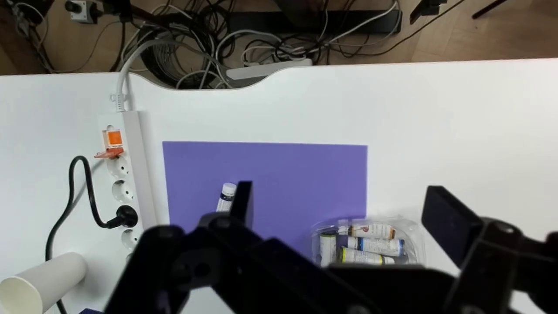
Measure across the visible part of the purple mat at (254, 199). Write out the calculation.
Physical size ≈ 32.6 cm
Edges: (168, 197), (366, 202)
Size in pixels = √((366 − 168)² + (202 − 197)²) = 198 px
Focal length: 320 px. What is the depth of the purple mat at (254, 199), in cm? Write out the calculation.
Distance = focal length × physical size / size in pixels = 320 × 32.6 / 198 = 52.7 cm
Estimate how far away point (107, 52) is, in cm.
138.7
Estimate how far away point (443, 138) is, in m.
0.441
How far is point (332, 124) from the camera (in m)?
0.467
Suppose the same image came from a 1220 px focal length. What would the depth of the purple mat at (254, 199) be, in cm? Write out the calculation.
Distance = focal length × physical size / size in pixels = 1220 × 32.6 / 198 = 200.9 cm
